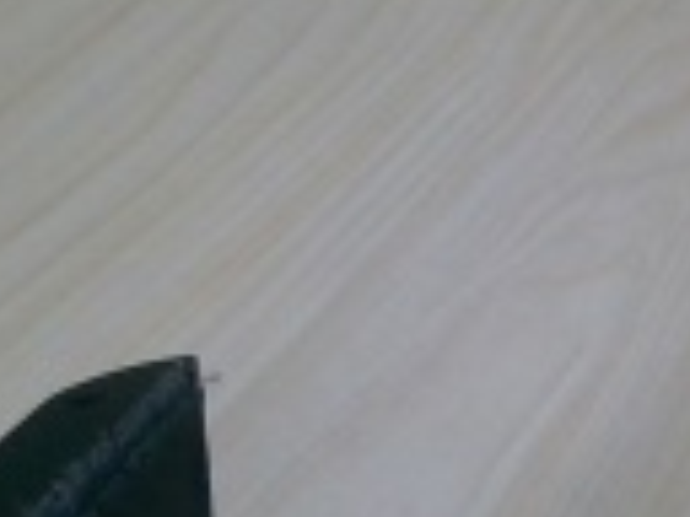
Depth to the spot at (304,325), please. ~292 millimeters.
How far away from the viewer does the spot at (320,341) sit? ~288 millimeters.
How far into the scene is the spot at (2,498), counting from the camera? ~75 millimeters.
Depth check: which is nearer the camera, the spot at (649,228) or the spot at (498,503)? The spot at (498,503).
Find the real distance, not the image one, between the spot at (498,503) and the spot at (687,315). ~71 millimeters.
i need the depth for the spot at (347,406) ~276 millimeters.
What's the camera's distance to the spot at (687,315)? ~285 millimeters.
